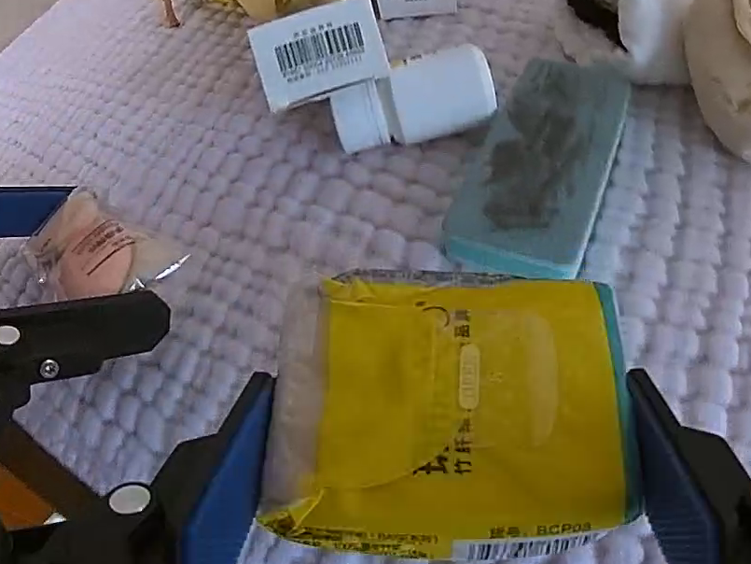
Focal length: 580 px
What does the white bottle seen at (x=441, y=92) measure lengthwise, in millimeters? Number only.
55
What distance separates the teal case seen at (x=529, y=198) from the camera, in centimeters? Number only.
16.6
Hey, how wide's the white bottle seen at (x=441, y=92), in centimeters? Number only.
2.8
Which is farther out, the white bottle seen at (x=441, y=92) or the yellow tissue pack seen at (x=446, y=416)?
white bottle
